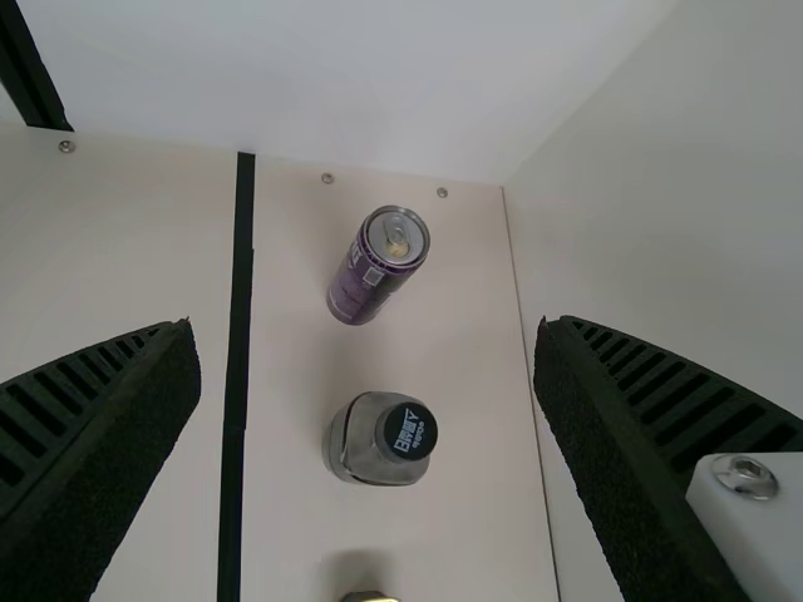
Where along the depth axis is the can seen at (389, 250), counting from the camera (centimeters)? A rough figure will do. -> About 38 centimeters.
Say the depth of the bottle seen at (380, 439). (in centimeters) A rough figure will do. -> About 32 centimeters.
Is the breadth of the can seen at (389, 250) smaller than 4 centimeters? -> No.
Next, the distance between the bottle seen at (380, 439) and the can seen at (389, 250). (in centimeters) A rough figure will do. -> About 14 centimeters.
